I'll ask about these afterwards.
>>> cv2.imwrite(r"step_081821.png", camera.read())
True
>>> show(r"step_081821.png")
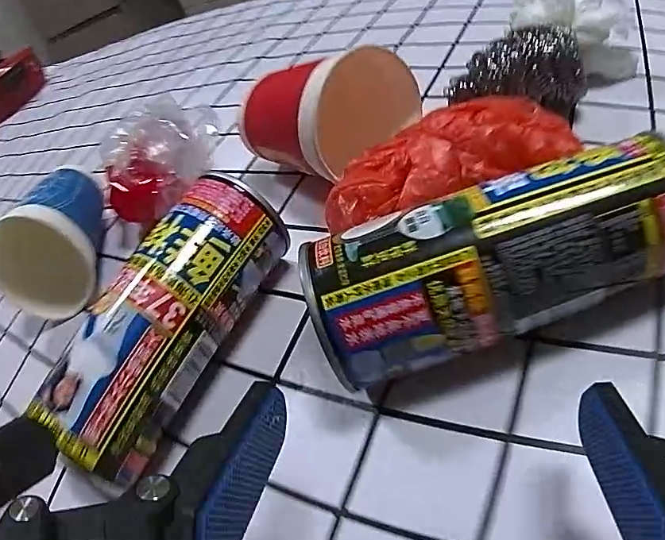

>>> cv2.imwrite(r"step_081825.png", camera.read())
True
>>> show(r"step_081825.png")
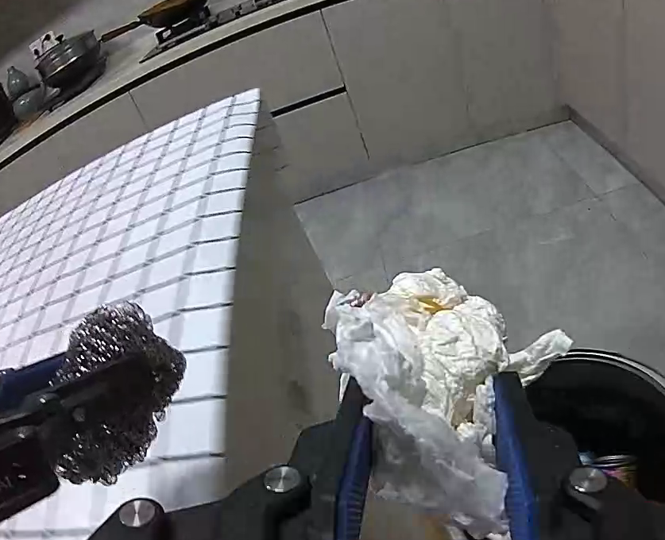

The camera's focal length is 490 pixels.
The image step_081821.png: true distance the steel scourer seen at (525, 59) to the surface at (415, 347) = 6 inches
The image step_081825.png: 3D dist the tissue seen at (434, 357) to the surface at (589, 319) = 49 inches
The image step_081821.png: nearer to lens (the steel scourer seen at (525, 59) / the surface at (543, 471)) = the surface at (543, 471)
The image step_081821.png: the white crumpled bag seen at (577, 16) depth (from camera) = 8 inches
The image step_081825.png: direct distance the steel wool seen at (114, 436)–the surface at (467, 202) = 65 inches
